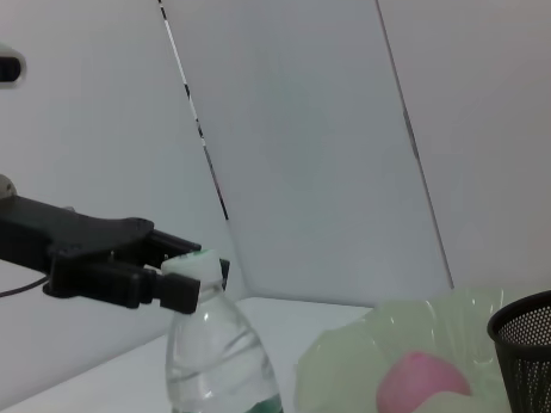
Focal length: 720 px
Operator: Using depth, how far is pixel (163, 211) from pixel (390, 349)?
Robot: around 47.4 cm
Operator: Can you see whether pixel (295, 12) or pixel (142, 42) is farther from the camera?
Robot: pixel (142, 42)
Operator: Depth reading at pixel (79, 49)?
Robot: around 93.3 cm
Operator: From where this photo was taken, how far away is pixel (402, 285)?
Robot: around 77.9 cm
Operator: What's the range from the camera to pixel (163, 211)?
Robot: around 99.3 cm
